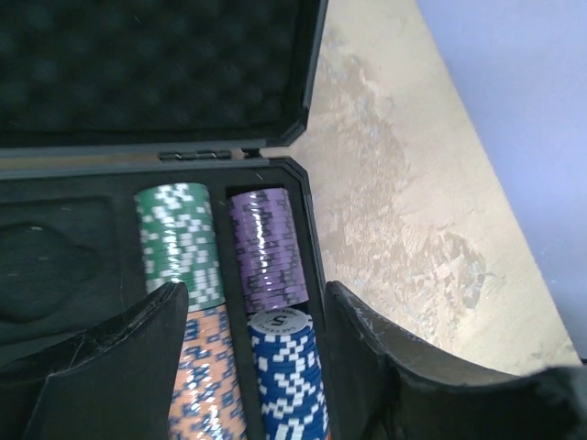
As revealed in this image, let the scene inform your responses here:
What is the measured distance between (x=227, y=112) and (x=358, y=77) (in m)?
0.169

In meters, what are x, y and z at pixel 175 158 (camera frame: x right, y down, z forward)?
(-0.068, -0.035, 0.224)

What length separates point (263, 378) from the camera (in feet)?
0.722

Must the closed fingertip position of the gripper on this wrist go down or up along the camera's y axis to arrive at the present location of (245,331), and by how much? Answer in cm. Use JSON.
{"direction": "down", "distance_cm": 3.7}

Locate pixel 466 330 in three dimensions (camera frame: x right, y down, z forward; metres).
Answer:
(0.160, 0.102, 0.370)

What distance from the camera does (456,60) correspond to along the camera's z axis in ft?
1.421

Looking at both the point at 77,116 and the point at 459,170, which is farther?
the point at 459,170

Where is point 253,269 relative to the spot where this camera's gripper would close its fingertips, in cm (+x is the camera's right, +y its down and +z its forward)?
(-0.8, 0.1, 7.6)

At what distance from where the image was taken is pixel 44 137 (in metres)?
0.196

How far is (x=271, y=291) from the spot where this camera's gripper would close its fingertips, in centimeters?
7.4

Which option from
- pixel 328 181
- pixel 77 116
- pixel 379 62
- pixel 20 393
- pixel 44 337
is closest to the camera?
pixel 20 393

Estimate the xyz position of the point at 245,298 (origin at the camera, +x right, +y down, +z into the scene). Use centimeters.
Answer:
(-2.8, 4.5, 22.7)

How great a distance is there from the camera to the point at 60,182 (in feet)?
0.641

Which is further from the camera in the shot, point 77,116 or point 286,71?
point 286,71

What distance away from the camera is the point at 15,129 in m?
0.192

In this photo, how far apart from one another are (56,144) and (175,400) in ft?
0.469

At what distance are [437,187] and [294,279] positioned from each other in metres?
0.218

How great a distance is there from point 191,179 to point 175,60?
0.066m

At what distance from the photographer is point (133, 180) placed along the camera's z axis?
0.211 meters

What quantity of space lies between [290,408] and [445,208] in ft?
0.820

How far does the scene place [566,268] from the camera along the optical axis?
44.1 cm

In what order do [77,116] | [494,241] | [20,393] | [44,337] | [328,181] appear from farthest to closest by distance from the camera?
[494,241]
[328,181]
[77,116]
[44,337]
[20,393]

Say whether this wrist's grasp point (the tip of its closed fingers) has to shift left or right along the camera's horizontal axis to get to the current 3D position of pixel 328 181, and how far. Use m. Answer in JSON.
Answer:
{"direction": "right", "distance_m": 0.043}

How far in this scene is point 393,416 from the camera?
0.067m

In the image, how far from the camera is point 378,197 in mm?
350

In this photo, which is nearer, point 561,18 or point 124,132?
point 124,132

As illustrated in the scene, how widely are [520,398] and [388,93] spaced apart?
36.9 cm
